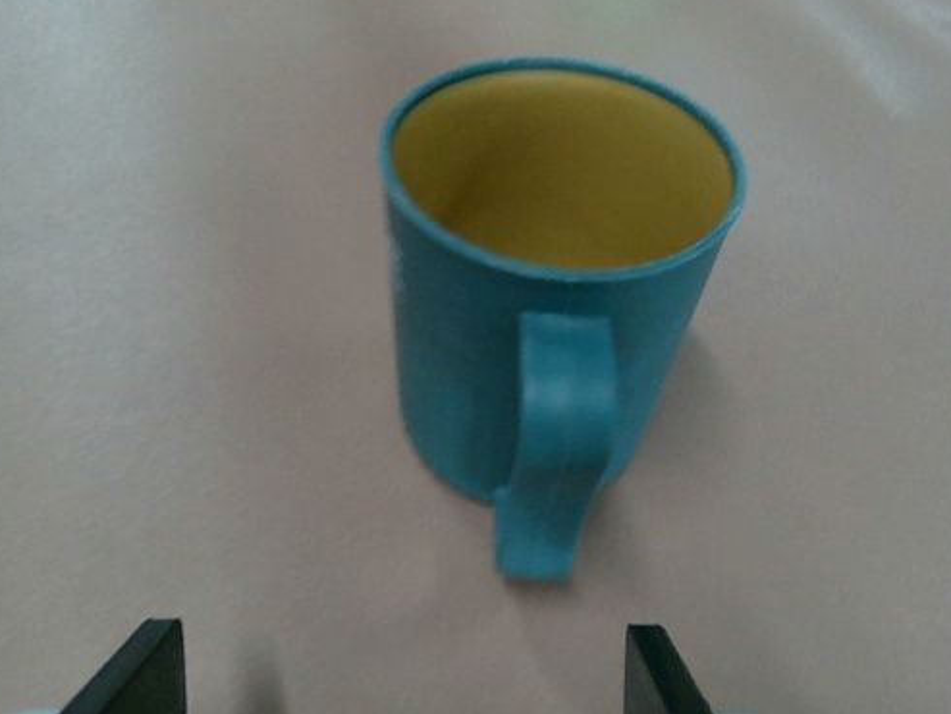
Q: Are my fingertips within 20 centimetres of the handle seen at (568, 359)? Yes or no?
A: Yes
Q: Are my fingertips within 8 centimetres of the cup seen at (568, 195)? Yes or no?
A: No
